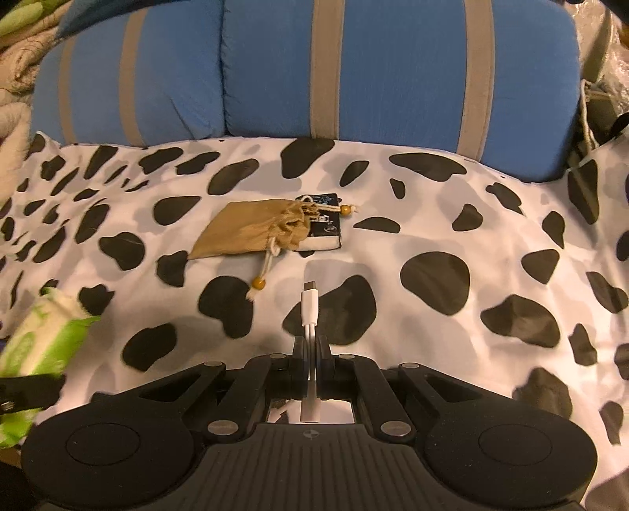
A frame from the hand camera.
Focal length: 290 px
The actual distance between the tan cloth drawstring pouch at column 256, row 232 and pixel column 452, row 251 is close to 7.8 in.
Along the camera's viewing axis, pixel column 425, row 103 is 13.4 in out.
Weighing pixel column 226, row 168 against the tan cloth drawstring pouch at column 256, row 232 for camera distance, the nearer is the tan cloth drawstring pouch at column 256, row 232.
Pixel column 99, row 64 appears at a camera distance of 14.4 in.
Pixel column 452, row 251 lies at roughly 10.9 in from the camera.
